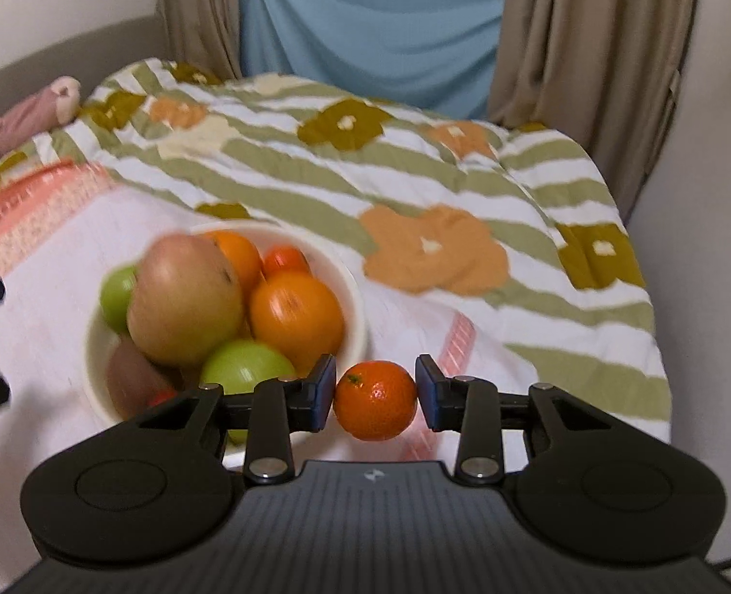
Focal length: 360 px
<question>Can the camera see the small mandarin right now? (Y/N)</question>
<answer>Y</answer>
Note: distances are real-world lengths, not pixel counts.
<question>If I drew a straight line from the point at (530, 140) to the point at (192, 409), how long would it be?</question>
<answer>1.051 m</answer>
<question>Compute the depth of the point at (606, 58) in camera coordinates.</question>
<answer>0.715 m</answer>
